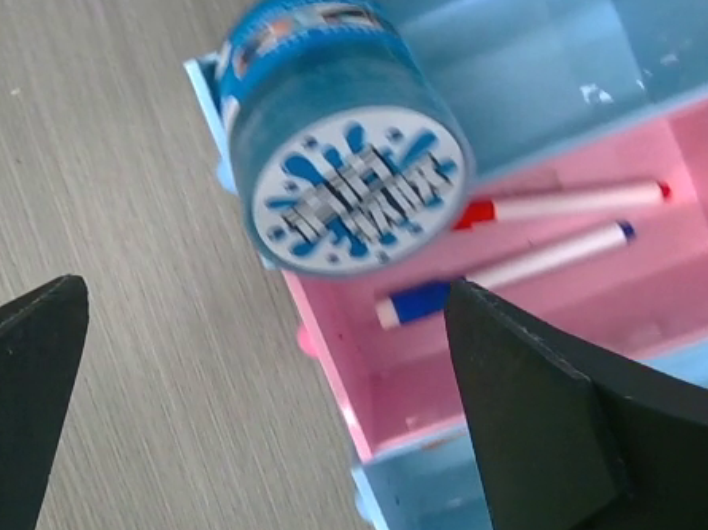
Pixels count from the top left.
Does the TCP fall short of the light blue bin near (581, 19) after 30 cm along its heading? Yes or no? No.
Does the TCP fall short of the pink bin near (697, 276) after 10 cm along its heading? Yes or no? No.
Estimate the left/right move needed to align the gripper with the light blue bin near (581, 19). The lateral move that lines the hand up with the light blue bin near (581, 19) is 13.1 cm to the right.
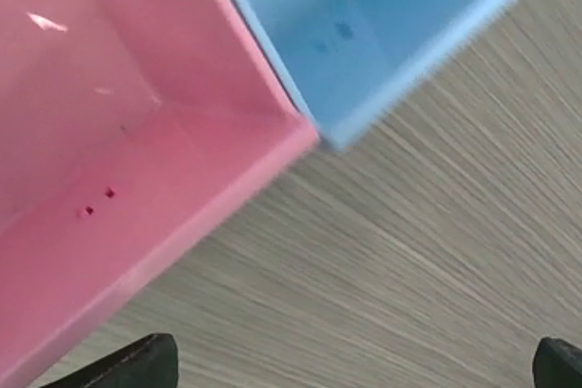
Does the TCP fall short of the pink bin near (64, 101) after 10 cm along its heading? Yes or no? No.
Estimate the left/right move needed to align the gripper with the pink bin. The lateral move that lines the hand up with the pink bin is 7.4 cm to the left.
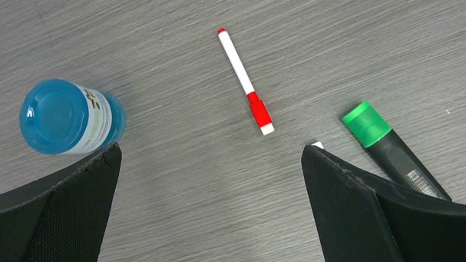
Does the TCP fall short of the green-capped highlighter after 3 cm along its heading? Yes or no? Yes.
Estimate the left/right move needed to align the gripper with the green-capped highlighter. The lateral move that lines the hand up with the green-capped highlighter is 14.5 cm to the right.
